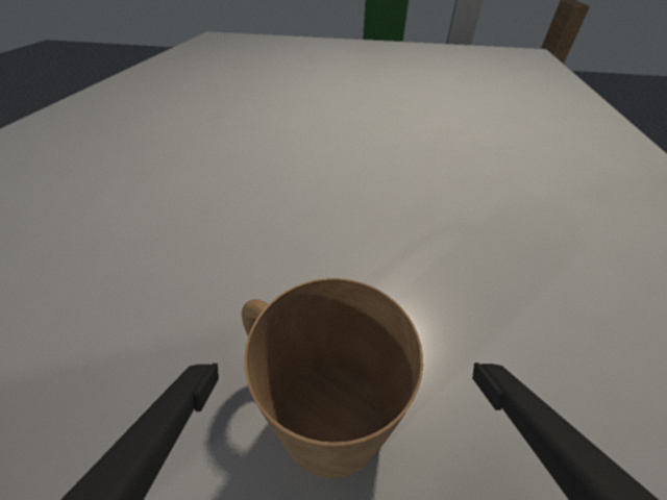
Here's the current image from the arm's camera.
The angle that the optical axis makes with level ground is 45 deg.
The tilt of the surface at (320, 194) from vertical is 90 deg.
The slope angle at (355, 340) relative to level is 86 deg.
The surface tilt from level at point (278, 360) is 86 deg.
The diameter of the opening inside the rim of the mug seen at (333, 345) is 72 millimetres.
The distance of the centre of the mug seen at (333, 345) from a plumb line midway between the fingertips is 23 millimetres.
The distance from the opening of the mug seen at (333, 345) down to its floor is 87 millimetres.
